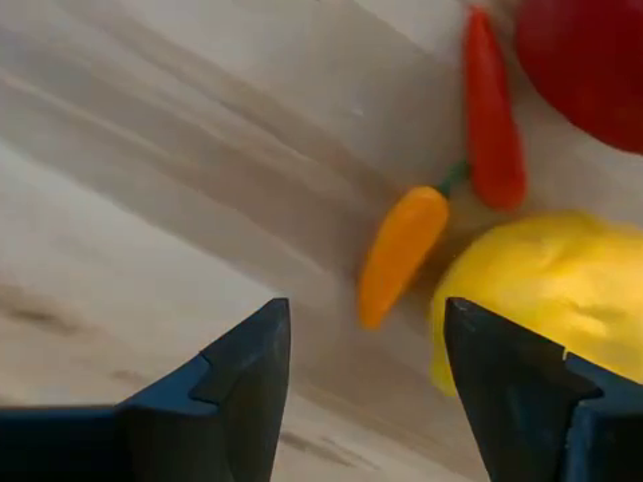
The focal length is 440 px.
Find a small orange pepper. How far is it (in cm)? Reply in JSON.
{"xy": [397, 252], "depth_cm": 13.3}
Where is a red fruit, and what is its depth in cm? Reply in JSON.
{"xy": [628, 60], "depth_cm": 8.1}
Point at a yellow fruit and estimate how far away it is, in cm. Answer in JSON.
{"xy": [575, 297], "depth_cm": 11.1}
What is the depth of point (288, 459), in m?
0.17
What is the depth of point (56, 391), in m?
0.16
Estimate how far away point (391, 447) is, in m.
0.17
